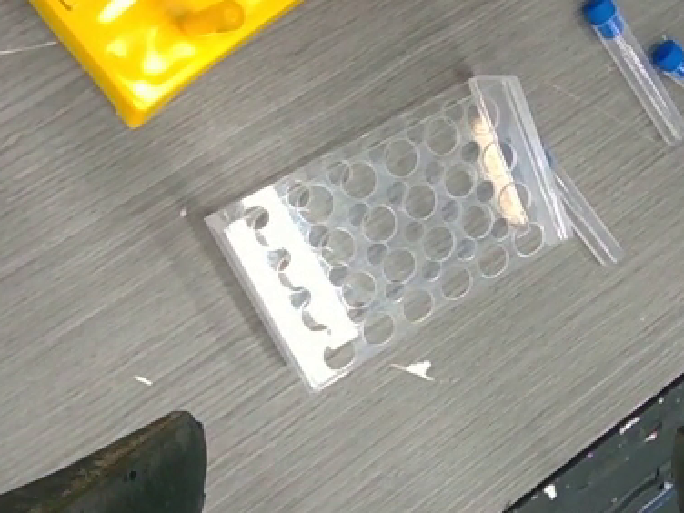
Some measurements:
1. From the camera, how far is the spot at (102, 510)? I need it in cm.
10.7 cm
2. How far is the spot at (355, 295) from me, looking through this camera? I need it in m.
0.323 m
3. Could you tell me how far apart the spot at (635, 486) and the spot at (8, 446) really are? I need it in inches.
12.6 in
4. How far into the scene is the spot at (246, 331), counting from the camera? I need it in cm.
33.6 cm
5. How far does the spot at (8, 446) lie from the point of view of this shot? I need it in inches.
12.4 in
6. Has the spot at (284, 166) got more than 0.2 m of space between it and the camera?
yes
